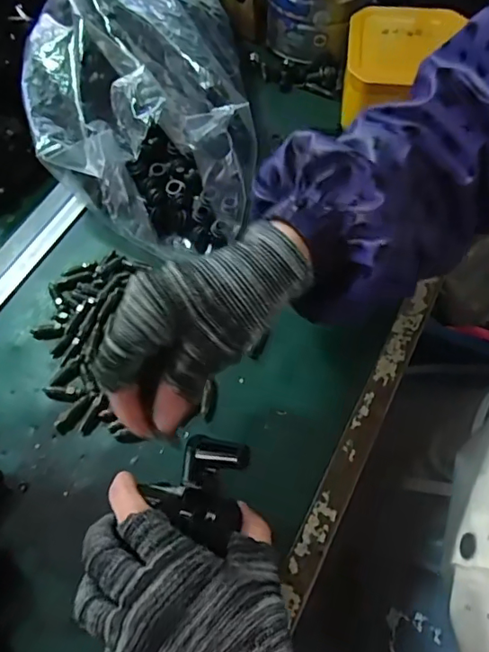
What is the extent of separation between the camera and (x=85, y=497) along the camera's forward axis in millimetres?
336

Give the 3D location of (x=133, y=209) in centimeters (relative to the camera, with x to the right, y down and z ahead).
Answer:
(-8.4, -8.8, 39.2)

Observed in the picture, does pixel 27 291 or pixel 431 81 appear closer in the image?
pixel 431 81

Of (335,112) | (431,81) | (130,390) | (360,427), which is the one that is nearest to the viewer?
(130,390)

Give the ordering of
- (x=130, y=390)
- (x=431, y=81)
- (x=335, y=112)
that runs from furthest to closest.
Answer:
1. (x=335, y=112)
2. (x=431, y=81)
3. (x=130, y=390)

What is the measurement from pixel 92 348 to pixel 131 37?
0.268m

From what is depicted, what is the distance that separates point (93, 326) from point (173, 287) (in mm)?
159

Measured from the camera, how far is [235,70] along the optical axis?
45.6 cm

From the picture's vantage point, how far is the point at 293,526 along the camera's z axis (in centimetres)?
32.6

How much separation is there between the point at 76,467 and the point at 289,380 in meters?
0.153

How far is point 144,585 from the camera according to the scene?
24.7 centimetres

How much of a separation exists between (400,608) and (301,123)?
0.399 m

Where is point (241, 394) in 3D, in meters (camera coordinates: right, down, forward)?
(-0.002, 0.047, 0.365)

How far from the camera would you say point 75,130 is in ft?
1.398

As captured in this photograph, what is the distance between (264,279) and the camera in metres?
0.251

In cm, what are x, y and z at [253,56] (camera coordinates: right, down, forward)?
(0.8, -26.8, 51.0)

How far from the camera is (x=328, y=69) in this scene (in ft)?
1.624

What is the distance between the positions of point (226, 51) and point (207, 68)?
79 mm

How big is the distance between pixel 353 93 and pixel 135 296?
298mm

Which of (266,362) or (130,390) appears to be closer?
(130,390)

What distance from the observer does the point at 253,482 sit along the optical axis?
338 mm

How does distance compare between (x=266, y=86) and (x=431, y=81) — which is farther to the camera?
(x=266, y=86)

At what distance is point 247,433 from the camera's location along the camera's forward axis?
35.5cm
